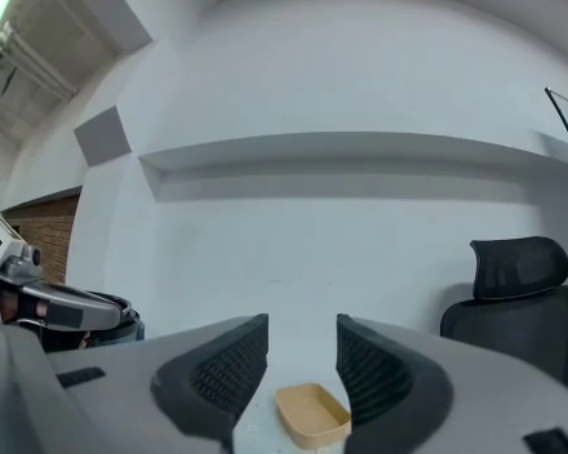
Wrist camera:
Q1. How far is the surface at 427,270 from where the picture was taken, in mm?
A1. 521

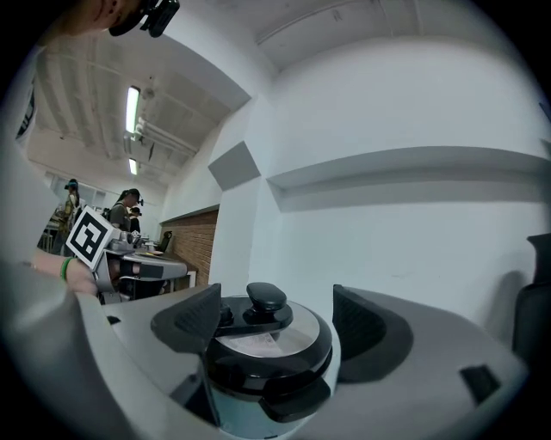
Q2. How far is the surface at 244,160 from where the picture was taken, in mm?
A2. 632

